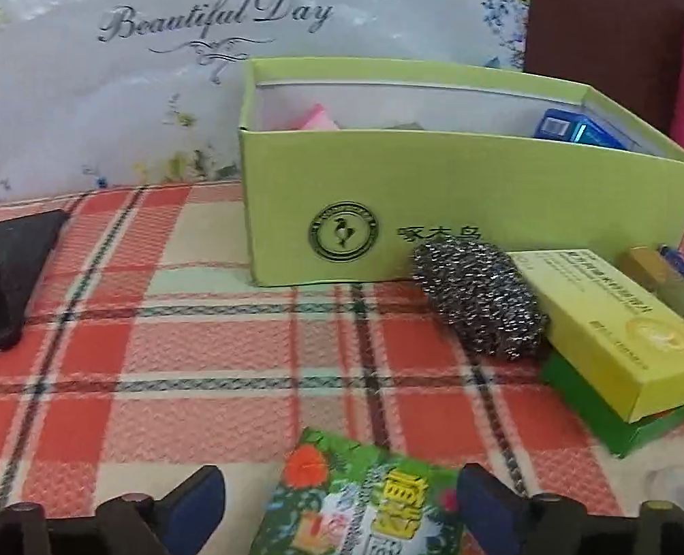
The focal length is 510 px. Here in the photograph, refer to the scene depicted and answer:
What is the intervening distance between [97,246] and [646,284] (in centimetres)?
34.3

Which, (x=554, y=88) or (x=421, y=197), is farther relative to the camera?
(x=554, y=88)

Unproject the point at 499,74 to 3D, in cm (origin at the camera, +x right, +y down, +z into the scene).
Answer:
(12.3, -16.5, 36.7)

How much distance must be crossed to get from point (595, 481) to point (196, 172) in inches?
14.25

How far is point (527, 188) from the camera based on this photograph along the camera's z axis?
0.824ft

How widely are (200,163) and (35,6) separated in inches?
7.85

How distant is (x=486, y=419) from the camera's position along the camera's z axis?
20.3cm

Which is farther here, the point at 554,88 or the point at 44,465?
the point at 554,88

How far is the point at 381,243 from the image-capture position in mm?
262

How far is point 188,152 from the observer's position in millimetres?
393

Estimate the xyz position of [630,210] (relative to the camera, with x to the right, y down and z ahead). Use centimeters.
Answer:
(17.1, -4.6, 26.6)

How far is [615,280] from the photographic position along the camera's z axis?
0.243 metres

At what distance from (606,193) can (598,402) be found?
0.126 meters

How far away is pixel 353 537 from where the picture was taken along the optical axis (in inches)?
5.25

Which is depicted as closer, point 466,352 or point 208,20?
point 466,352

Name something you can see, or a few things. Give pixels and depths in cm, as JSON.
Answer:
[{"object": "yellow box", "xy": [627, 333], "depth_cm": 19.4}, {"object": "green patterned box", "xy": [358, 527], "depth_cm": 13.5}, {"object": "steel scourer", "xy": [481, 299], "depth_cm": 22.5}, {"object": "open light-green box", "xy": [457, 190], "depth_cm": 24.7}]

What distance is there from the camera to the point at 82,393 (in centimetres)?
20.3

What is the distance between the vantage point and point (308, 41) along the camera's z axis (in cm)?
35.4
